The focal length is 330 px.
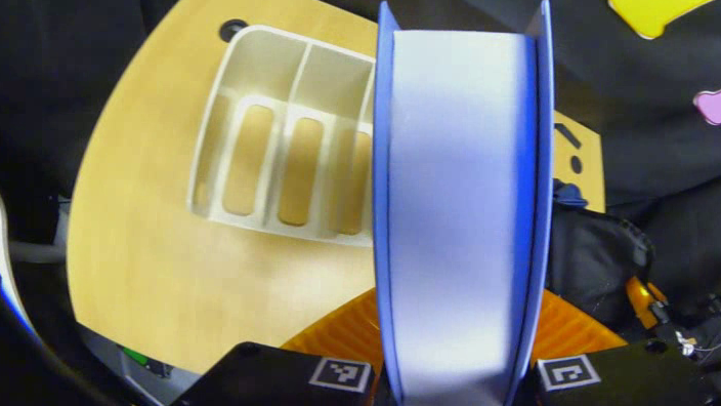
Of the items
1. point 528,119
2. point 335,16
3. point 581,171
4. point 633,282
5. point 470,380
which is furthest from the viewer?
point 581,171

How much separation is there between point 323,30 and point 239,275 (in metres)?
0.49

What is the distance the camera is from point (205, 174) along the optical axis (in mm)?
398

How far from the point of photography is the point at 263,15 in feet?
1.60

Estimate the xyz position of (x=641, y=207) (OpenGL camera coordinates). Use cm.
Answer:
(88.7, -6.7, -76.5)

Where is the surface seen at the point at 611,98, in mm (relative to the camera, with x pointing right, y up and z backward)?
(578, 259, -550)

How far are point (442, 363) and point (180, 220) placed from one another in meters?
0.44

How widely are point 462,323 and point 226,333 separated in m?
0.45

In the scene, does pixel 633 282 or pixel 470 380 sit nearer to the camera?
pixel 470 380

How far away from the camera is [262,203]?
467 millimetres

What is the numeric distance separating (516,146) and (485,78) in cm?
2.2

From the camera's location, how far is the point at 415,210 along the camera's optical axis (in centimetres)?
8.6

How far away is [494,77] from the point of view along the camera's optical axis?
7.3 centimetres

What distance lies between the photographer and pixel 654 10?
260 millimetres

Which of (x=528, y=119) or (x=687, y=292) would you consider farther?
(x=687, y=292)

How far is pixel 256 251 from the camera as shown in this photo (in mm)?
457

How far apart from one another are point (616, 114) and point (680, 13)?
40.9 centimetres

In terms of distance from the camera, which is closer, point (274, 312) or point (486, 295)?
point (486, 295)

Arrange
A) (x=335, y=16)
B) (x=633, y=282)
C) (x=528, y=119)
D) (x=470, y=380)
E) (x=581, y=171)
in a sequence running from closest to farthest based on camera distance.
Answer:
(x=528, y=119) → (x=470, y=380) → (x=633, y=282) → (x=335, y=16) → (x=581, y=171)

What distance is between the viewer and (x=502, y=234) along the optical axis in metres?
0.08

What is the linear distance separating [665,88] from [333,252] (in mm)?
771

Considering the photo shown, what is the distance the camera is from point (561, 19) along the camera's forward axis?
383 mm

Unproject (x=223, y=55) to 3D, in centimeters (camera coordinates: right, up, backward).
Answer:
(-24.7, 25.5, -46.2)
